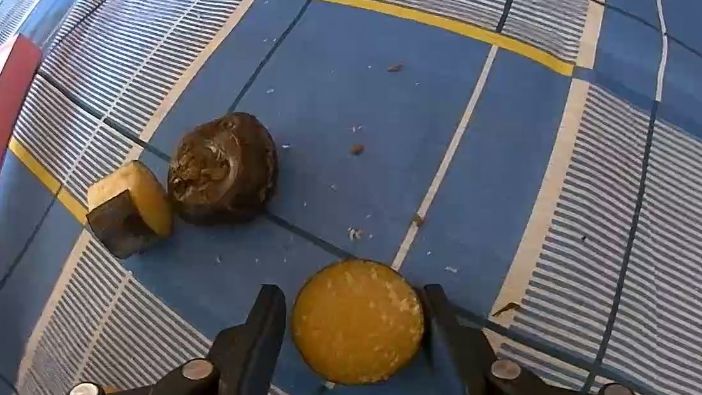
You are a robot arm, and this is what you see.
Query: Which way does the round yellow half-fruit at pixel (356, 321) slide in the picture if it's pulled toward the cut wedge, left or right?
a: left b: right
Result: a
Query: If the dark fruit at pixel (223, 166) tows the round yellow half-fruit at pixel (356, 321) behind it, which way is the pair heading in the image, left or right?
a: right b: left
Result: b
Query: Ignoring the half of the frame that the dark fruit at pixel (223, 166) is missing from, which half remains to look at, left or right?
a: right b: left
Result: b
Query: Would someone who claims the cut wedge lies right of the image centre be mistaken?
a: no b: yes
Result: b
